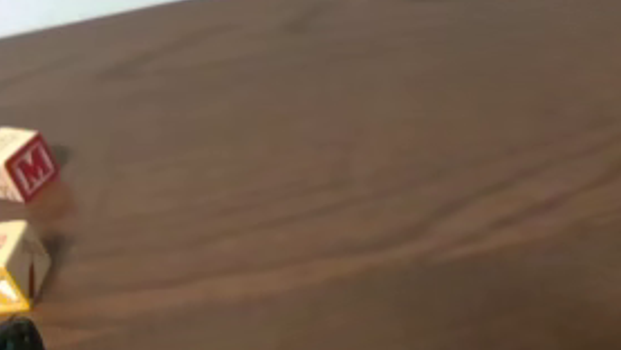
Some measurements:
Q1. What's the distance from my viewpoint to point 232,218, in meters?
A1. 0.380 meters from the camera.

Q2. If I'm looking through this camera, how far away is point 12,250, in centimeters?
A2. Somewhere near 35.4 centimeters.

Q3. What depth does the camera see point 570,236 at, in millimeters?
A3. Close to 318 millimeters.

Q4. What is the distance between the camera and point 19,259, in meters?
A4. 0.357 meters or so.

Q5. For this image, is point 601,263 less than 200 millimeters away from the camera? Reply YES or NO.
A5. NO.

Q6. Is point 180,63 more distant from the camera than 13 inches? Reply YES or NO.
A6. YES.

